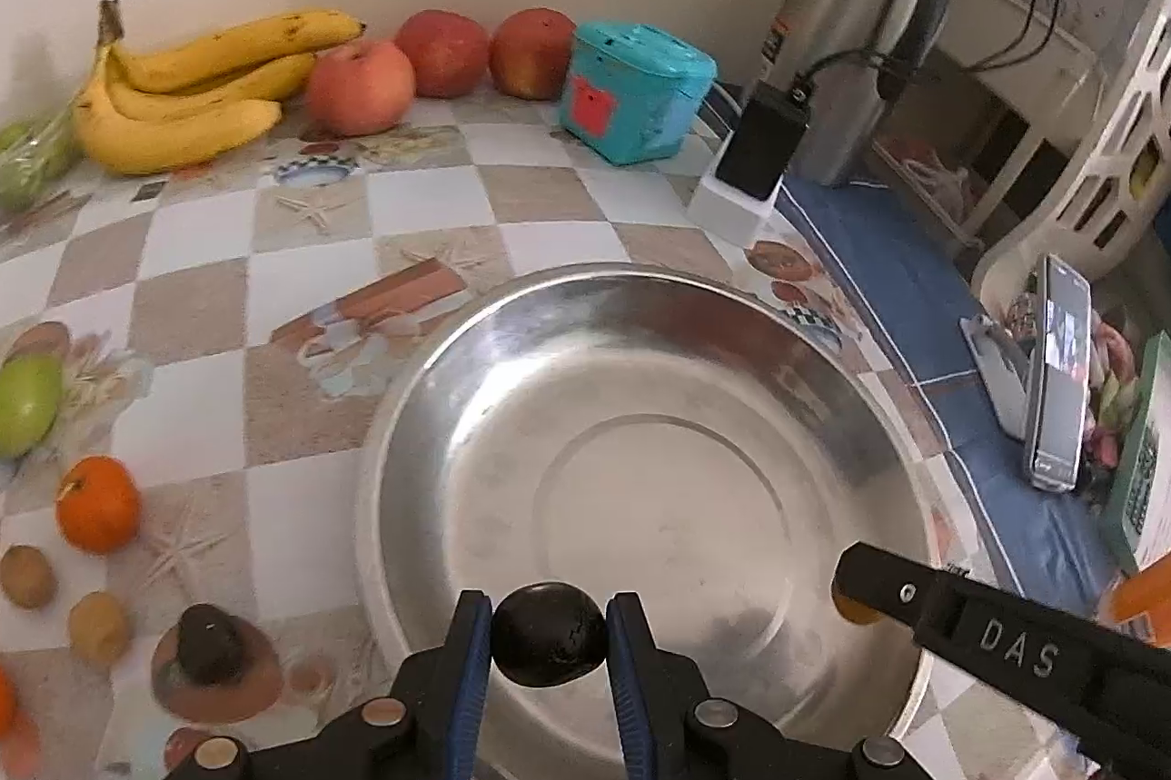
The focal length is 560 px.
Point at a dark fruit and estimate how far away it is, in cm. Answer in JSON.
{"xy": [550, 634], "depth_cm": 11.3}
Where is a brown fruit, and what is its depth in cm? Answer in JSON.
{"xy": [101, 629], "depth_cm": 14.1}
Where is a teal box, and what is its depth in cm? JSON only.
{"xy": [635, 88], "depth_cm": 28.8}
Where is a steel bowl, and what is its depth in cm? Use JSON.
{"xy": [600, 429], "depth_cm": 23.6}
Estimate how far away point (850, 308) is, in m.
0.319
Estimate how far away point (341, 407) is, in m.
0.219
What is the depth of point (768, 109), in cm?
25.2
